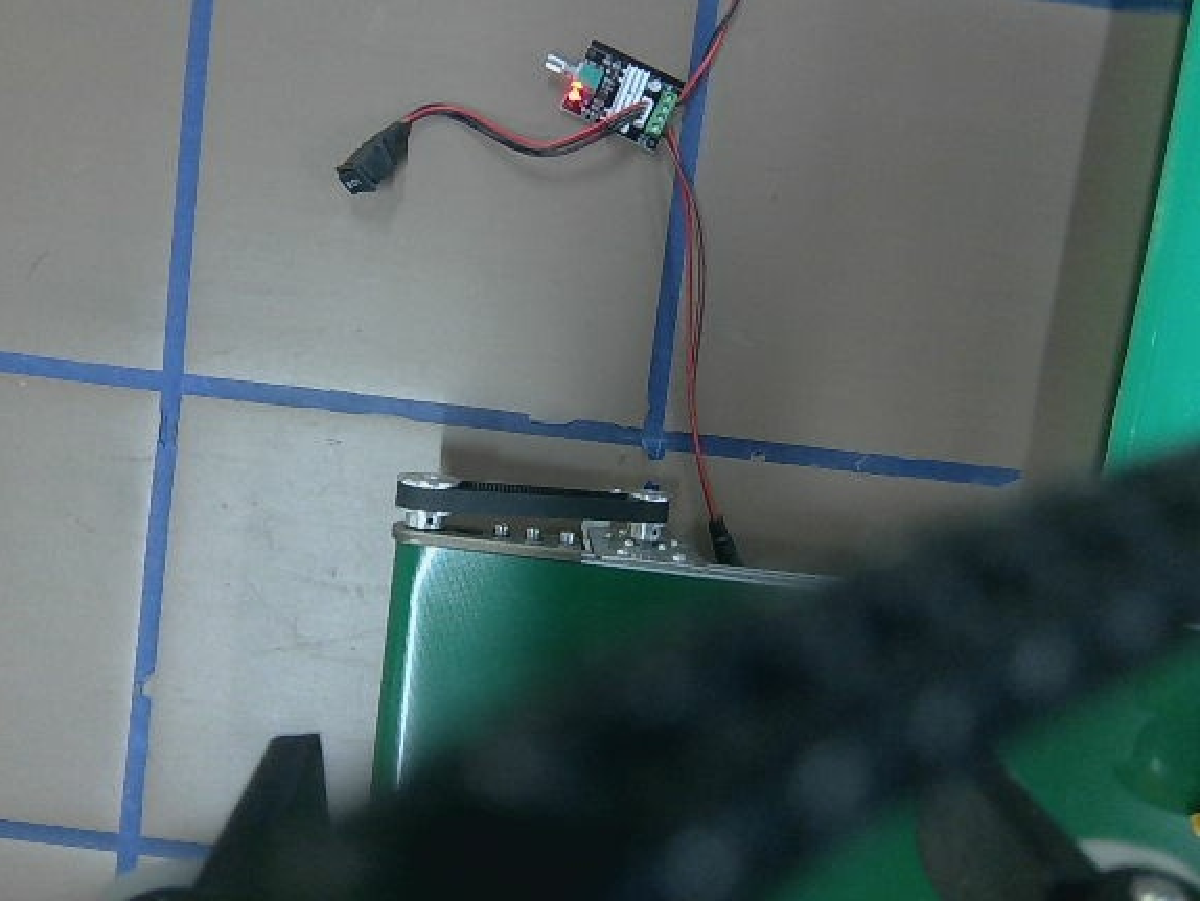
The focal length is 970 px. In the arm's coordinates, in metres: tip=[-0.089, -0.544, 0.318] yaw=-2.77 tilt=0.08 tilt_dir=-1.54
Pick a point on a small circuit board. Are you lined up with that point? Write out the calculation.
Small circuit board: at (607, 80)
Spot straight below the gripper: (612, 750)
Gap right in the image ~ 0.031 m
Gap up in the image ~ 0.198 m
Image right, in the arm's axes = (cos(yaw), sin(yaw)) = (cos(-2.77), sin(-2.77)) = (-0.932, -0.363)
Image up, in the arm's axes = (-sin(yaw), cos(yaw)) = (0.363, -0.932)
Move = gap right * image right + gap up * image up = 0.031 * (-0.932, -0.363) + 0.198 * (0.363, -0.932) = (0.043, -0.196) m
Goal = tip + move = (-0.089, -0.544) + (0.043, -0.196) = (-0.046, -0.740) m
Length of the move = sqrt(0.043**2 + (-0.196)**2) = 0.201 m
Lined up (within 0.02 m)? 0.201 >= 0.02, so no
